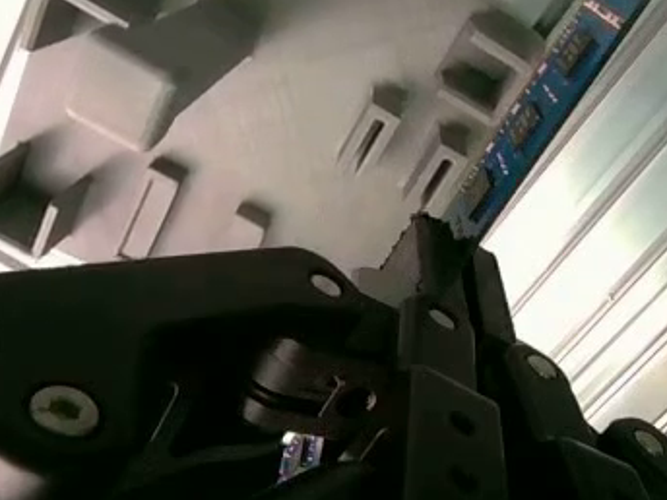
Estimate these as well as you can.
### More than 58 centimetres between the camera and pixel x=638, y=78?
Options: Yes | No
No

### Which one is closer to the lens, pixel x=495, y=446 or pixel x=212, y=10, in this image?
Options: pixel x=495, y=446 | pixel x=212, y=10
pixel x=495, y=446

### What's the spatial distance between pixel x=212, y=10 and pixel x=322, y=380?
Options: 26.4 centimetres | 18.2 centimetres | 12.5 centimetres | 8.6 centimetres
26.4 centimetres

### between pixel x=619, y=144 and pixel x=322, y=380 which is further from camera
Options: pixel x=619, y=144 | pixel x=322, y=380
pixel x=619, y=144

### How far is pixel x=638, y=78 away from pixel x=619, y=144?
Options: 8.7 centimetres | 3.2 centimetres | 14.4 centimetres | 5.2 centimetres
3.2 centimetres

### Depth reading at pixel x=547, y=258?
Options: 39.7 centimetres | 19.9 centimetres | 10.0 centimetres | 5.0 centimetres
39.7 centimetres

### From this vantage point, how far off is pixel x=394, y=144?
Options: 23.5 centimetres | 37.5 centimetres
37.5 centimetres

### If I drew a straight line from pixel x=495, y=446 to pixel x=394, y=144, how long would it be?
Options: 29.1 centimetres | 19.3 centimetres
29.1 centimetres

